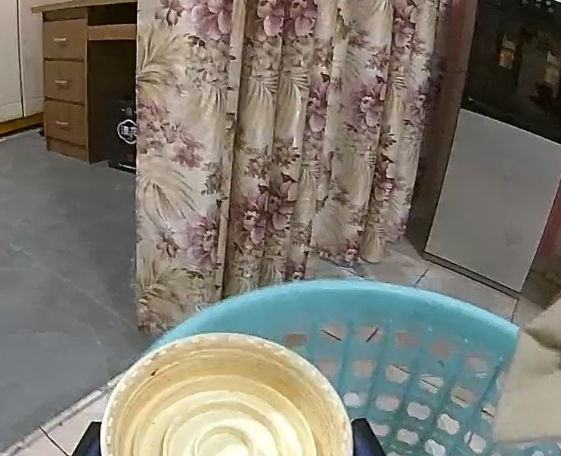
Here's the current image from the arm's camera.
How far off is pixel column 34, row 33 from pixel column 112, row 239?
1: 179 centimetres 2: 126 centimetres
1
What depth does the camera see pixel column 112, row 239 at?
1: 75 centimetres 2: 133 centimetres
2
Estimate the camera's range to pixel column 116, row 215.
1: 225 centimetres 2: 149 centimetres
2
How far off is pixel column 171, row 381 from whoever took this picture?
1: 22 centimetres 2: 11 centimetres
2
